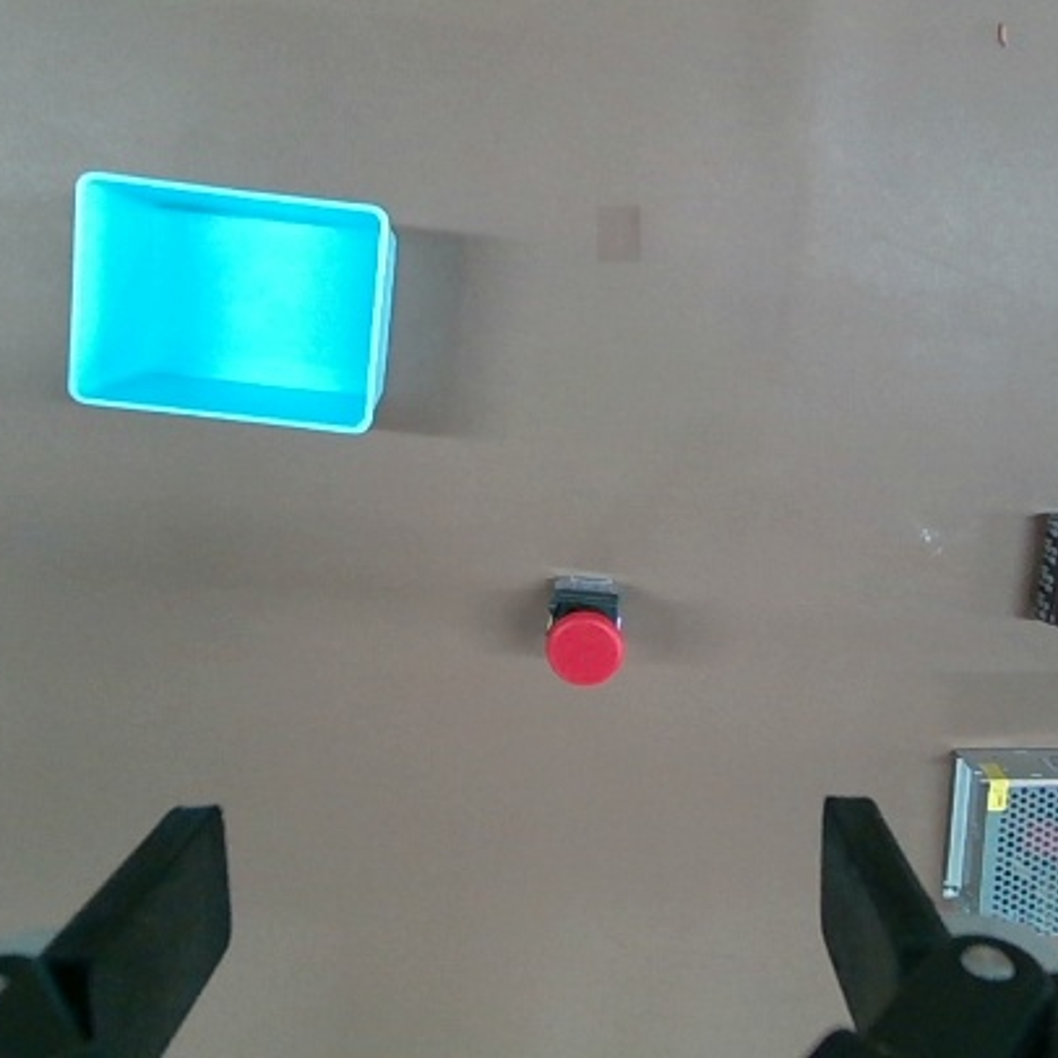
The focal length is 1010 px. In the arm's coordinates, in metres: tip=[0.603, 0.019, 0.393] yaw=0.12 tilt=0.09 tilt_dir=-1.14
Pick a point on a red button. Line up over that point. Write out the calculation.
Red button: pixel (582, 642)
Going straight down, the gripper lands at: (556, 434)
Gap right in the image ≈ 0.011 m
Gap up in the image ≈ -0.093 m
Image right, in the arm's axes = (cos(yaw), sin(yaw)) = (cos(0.12), sin(0.12)) = (0.993, 0.120)
Image up, in the arm's axes = (-sin(yaw), cos(yaw)) = (-0.120, 0.993)
Move = gap right × image right + gap up × image up = 0.011 × (0.993, 0.120) + (-0.093) × (-0.120, 0.993) = (0.022, -0.091) m
Target = tip + move = (0.603, 0.019) + (0.022, -0.091) = (0.625, -0.072) m
Length of the move = √(0.022² + (-0.091)²) = 0.094 m
Lined up before the move (within 0.02 m)? 0.094 ≥ 0.02, so no
